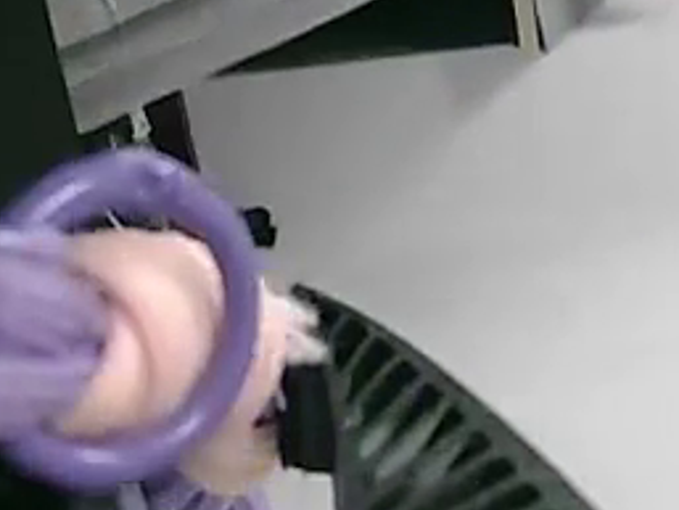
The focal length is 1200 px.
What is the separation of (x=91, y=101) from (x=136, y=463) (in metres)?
0.684

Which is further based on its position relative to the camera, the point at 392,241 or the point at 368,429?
the point at 392,241

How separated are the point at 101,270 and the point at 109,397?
1.1cm

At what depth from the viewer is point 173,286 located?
0.111 meters

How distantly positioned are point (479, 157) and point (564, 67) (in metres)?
0.179

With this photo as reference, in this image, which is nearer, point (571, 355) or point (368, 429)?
point (368, 429)

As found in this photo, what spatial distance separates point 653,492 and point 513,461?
113.3 cm

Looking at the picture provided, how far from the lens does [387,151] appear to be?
178.3 centimetres

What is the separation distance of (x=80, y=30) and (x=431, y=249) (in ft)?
3.511

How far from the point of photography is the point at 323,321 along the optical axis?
128 mm

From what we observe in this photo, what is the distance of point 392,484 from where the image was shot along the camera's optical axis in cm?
10.6

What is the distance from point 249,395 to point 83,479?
0.063 ft

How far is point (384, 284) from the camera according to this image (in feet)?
5.566

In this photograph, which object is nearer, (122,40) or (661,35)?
(122,40)

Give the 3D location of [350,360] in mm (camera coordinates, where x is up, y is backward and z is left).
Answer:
(-11, -122, -1)

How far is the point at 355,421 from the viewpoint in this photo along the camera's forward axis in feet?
0.375

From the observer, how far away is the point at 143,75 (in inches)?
29.28

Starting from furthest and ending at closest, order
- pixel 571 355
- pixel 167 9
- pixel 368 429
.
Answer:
pixel 571 355, pixel 167 9, pixel 368 429

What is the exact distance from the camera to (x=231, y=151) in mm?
1889

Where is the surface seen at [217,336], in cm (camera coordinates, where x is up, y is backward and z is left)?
(-0.8, -11.4, 1.2)

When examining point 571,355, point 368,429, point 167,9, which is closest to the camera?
point 368,429

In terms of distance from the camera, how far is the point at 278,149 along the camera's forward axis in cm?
185.7

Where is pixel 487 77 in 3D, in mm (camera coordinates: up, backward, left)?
(260, -1752, -218)
